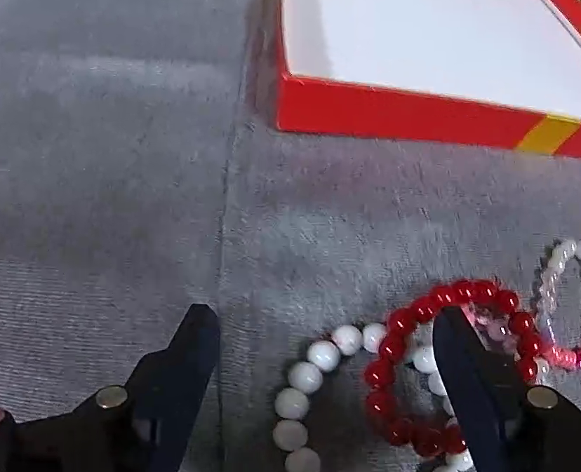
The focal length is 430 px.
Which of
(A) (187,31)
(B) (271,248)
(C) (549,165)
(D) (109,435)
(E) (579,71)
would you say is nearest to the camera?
(D) (109,435)

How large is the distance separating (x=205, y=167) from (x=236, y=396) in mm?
94

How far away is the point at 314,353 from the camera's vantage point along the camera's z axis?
13.8 centimetres

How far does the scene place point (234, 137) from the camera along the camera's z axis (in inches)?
7.47

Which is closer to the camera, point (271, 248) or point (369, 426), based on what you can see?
point (369, 426)

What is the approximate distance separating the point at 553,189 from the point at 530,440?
0.171m

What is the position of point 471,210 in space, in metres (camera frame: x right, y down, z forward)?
(0.081, -0.011, 0.182)

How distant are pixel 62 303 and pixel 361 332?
108 millimetres

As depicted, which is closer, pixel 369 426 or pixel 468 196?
pixel 369 426

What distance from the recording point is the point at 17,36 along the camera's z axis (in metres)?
0.210

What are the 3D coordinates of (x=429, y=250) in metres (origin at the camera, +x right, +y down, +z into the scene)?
(0.056, 0.006, 0.168)

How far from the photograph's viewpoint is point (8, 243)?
14.7 cm

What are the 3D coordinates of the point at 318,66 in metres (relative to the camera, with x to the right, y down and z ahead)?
(0.014, -0.091, 0.219)

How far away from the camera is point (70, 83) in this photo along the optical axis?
195 mm

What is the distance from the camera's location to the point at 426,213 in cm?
17.8

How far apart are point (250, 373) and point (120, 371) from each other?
4.4cm

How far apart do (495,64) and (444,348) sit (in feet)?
0.713

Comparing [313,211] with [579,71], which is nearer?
[313,211]

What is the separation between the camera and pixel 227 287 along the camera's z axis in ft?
0.497

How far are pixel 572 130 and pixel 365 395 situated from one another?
17.8 centimetres

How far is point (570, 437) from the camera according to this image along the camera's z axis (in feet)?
0.199

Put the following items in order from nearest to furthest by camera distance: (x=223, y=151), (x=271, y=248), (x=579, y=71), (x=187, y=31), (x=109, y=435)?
1. (x=109, y=435)
2. (x=271, y=248)
3. (x=223, y=151)
4. (x=187, y=31)
5. (x=579, y=71)

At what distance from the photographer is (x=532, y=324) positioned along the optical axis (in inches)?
5.51
